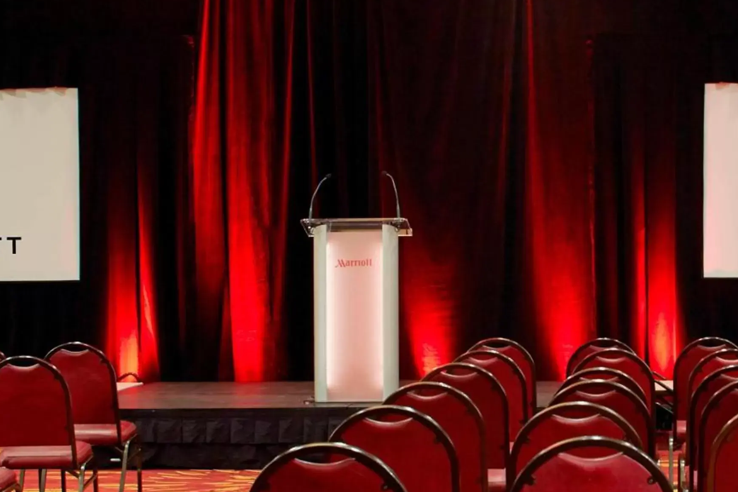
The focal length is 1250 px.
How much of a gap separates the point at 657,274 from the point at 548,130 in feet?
5.70

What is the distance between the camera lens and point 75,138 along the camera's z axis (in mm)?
12045

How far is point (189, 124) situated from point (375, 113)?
5.88 feet

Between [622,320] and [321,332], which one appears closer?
[321,332]

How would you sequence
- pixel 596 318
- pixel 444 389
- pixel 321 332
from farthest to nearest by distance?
pixel 596 318
pixel 321 332
pixel 444 389

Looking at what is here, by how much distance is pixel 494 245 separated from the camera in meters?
12.0

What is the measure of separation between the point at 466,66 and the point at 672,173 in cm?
224

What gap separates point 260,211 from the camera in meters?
11.9

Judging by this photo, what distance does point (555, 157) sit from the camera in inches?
472

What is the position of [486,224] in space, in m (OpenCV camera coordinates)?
(1.13, -0.21, 11.99)

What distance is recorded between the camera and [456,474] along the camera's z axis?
4243 millimetres

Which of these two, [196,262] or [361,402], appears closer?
[361,402]

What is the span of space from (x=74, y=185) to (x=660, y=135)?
18.6 ft

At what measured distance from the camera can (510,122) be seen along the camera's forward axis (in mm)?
12053

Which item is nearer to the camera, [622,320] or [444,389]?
[444,389]

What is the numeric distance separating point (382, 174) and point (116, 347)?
306 cm

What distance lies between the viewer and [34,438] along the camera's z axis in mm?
6644

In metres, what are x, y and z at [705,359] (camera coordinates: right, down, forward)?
(1.95, 0.65, 7.17)

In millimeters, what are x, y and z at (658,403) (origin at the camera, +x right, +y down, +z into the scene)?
(2448, 1328, 10487)

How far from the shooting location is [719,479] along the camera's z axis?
4469 millimetres

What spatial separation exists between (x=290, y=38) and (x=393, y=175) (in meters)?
1.64

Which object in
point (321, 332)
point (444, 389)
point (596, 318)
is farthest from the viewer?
point (596, 318)

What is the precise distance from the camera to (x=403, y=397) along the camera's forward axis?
17.2 ft
